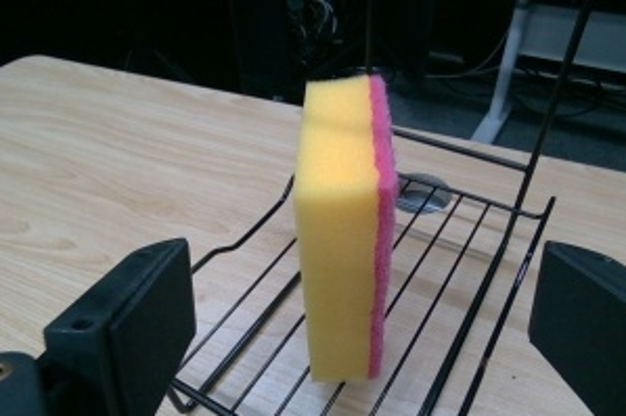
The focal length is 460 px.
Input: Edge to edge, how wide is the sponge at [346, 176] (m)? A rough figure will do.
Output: 0.03 metres
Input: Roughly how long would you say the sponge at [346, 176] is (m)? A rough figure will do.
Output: 0.12 metres
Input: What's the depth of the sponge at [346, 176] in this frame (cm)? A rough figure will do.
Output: 13 centimetres
